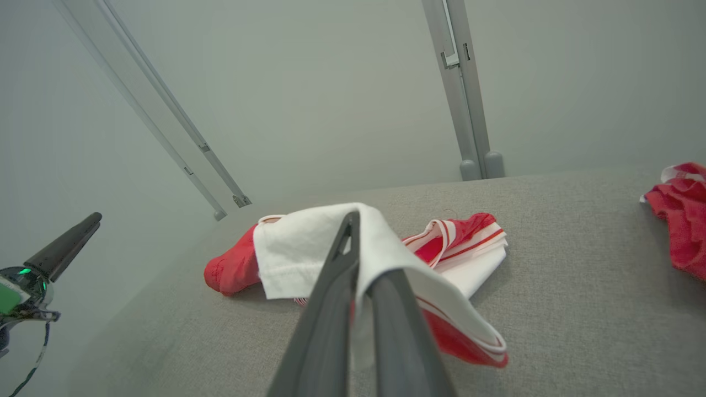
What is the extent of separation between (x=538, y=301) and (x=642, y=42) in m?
0.524

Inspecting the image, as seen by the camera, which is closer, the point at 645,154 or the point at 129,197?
the point at 645,154

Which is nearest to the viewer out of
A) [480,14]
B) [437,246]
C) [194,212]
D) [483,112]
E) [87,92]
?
[437,246]

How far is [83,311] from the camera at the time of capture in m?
0.720

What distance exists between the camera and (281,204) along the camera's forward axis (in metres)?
0.604

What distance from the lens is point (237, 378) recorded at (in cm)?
26.7

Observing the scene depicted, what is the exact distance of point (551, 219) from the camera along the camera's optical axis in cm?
26.7

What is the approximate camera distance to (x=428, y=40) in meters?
0.543

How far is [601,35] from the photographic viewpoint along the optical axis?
0.435 m

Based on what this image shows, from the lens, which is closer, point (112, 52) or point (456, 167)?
point (456, 167)

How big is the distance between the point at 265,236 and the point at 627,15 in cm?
64.4

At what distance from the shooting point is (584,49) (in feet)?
1.494

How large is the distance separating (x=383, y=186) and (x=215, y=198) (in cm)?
72.1

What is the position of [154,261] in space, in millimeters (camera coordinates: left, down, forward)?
(678, 217, 921)

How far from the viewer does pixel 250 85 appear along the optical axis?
2.632 feet

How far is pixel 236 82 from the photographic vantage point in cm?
81.9

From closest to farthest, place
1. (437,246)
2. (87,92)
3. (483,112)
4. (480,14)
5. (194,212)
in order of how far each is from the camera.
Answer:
(437,246)
(480,14)
(483,112)
(87,92)
(194,212)

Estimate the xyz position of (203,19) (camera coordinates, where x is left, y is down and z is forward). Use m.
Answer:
(0.407, -0.498, 0.729)

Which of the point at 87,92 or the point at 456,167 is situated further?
the point at 87,92

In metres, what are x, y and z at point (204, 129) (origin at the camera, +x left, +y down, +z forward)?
(0.556, -0.265, 1.023)

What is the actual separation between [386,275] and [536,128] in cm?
64.9

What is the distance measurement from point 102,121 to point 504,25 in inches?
43.44

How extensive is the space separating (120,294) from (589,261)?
1.127 m
